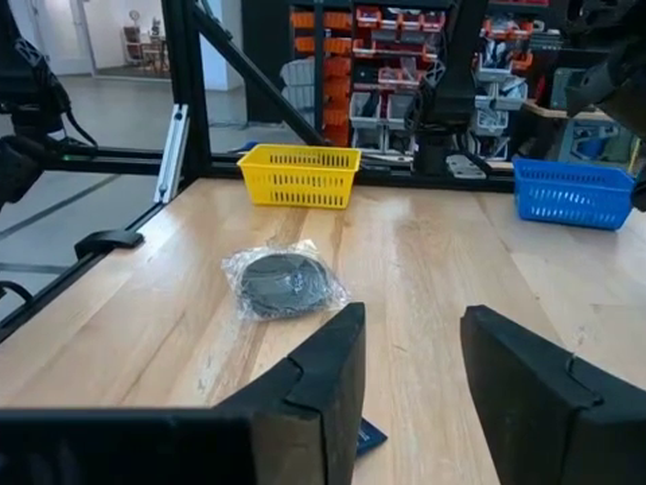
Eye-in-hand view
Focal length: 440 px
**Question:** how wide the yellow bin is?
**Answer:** 142 mm

